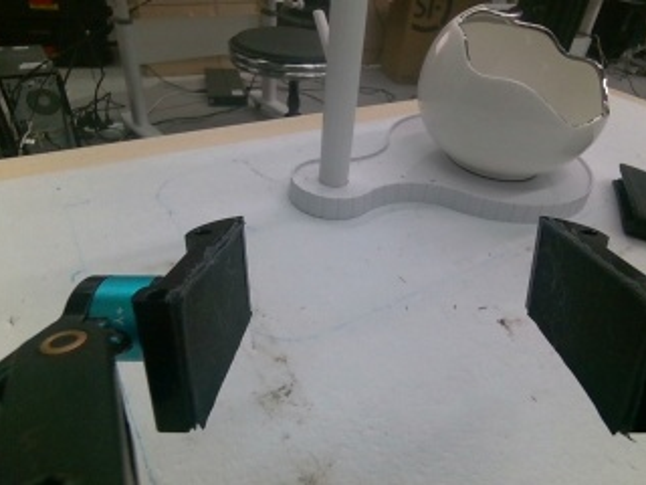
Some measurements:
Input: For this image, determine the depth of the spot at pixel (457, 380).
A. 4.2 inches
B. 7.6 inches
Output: B
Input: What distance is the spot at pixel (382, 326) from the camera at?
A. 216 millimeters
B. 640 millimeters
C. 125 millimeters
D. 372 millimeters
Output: A
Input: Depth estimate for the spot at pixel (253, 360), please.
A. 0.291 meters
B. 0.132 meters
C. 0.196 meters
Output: C
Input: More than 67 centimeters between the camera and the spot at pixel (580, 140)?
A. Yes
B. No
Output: B
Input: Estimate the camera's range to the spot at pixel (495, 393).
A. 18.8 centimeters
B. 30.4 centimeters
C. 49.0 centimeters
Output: A
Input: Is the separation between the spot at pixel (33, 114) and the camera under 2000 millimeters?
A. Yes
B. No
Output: A
